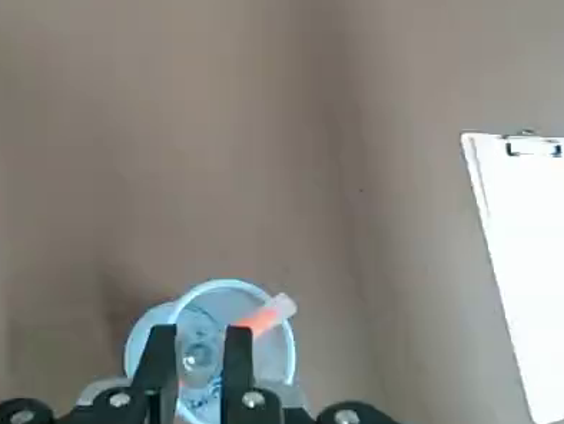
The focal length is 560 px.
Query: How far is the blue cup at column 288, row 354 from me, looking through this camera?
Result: Approx. 33.7 centimeters.
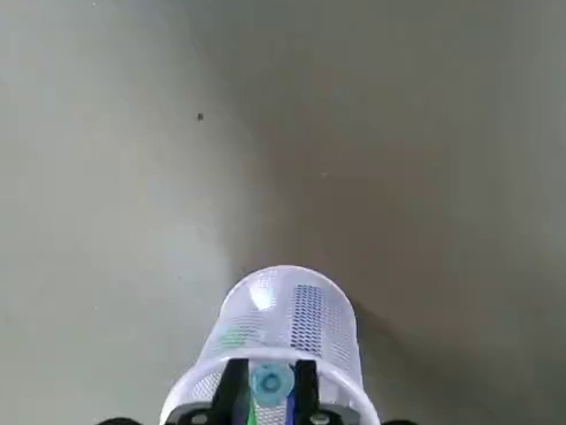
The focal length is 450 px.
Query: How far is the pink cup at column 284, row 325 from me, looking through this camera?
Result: Approx. 18.7 centimeters.
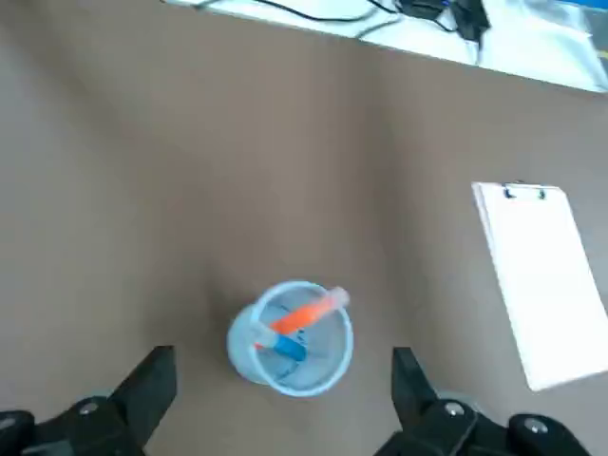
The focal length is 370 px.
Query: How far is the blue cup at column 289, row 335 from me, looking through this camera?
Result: Approx. 32.0 centimeters.
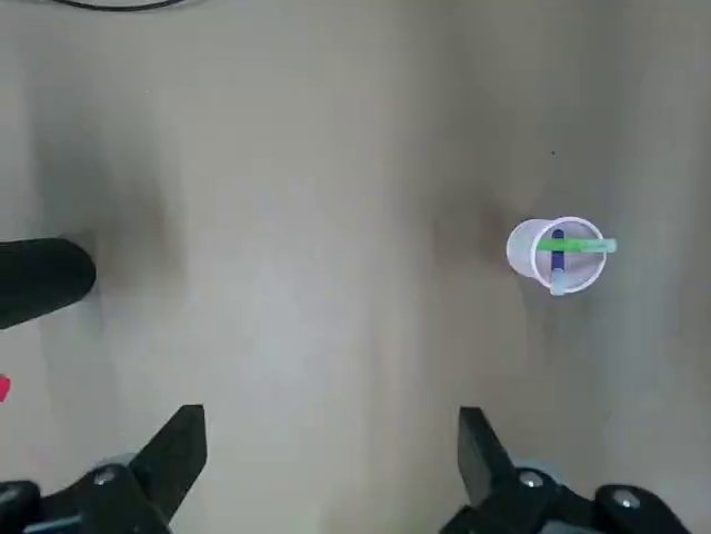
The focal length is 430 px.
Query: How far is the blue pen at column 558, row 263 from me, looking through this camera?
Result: Approx. 54.6 centimeters.
